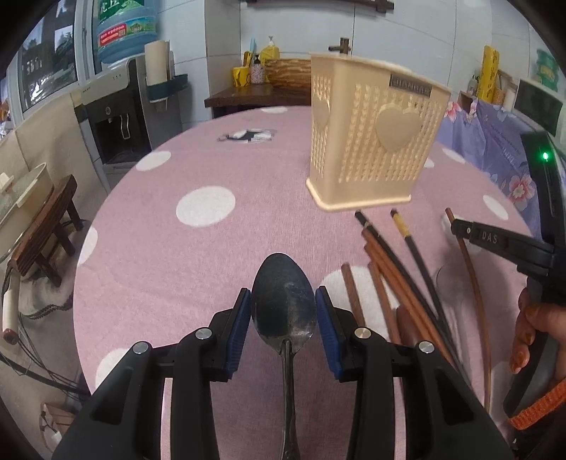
### camera distance: the spot at [126, 326] less than the spot at [437, 182]? Return a boolean.
True

### Tell me: the spot at [279, 369] or the spot at [443, 213], which is nearer the camera? Answer in a sentence.
Between the spot at [279, 369] and the spot at [443, 213], the one that comes first in depth is the spot at [279, 369].

### Determine whether the spot at [289, 101] is located at a distance greater than 30 centimetres from the camera. Return a boolean.
True

### Given the spot at [374, 68] and the spot at [357, 340], return the one farther from the camera. Answer in a sentence.
Of the pair the spot at [374, 68] and the spot at [357, 340], the one farther out is the spot at [374, 68].

### Between the spot at [437, 182] and the spot at [443, 213], what's the distance, in centimetres? Round it. Answer in a sentence.
The 3D distance between the spot at [437, 182] and the spot at [443, 213] comes to 9 centimetres.

### Please compute the straight-line distance between the spot at [374, 68] and the spot at [357, 340]. Report lengths in centimetres. Round it. Answer in a sentence.
The spot at [374, 68] and the spot at [357, 340] sit about 18 centimetres from each other.

### Find the real distance, not the image one, between the spot at [279, 369] and the spot at [289, 101]. Report lengths in centimetres. Round it. Answer in a sentence.
Measured point to point, the spot at [279, 369] and the spot at [289, 101] are 79 centimetres apart.

